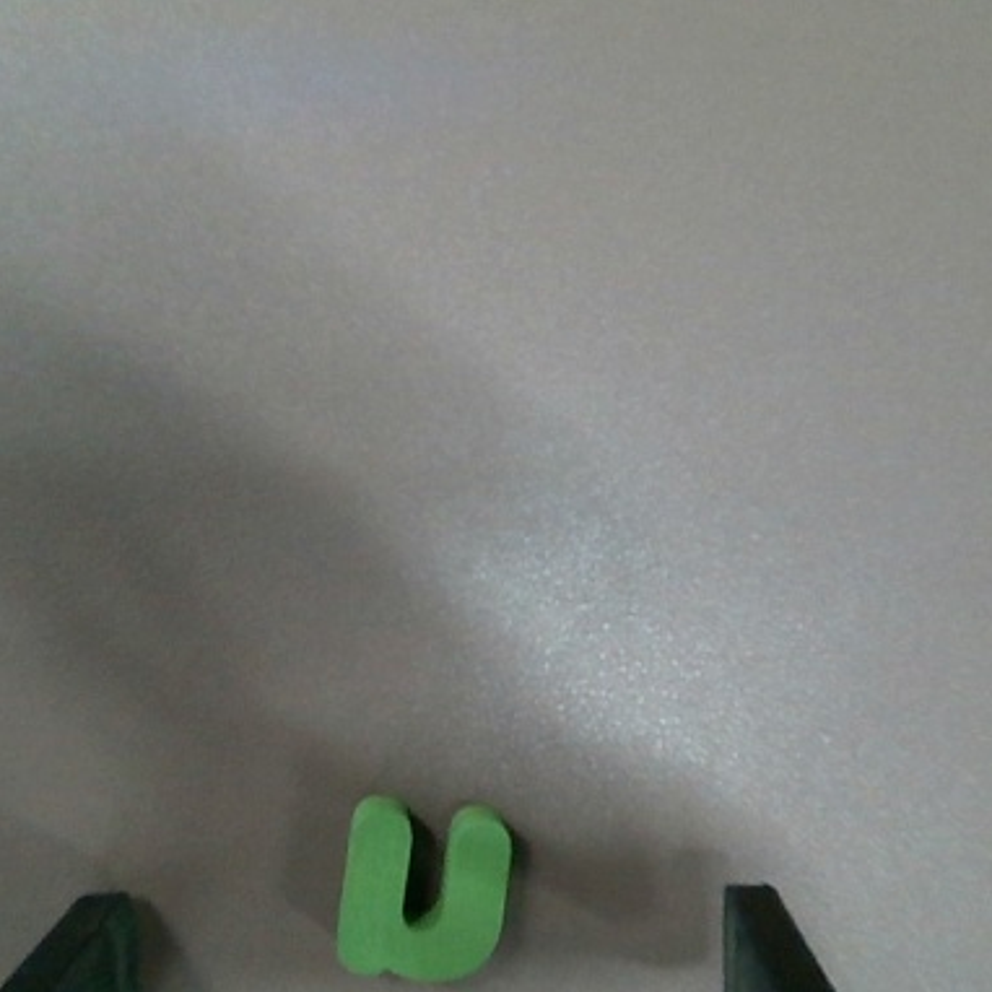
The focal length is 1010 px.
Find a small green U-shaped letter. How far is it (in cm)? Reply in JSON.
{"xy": [450, 941], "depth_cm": 14.2}
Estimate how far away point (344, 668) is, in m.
0.15
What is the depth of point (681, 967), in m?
0.15
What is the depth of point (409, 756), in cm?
14.8
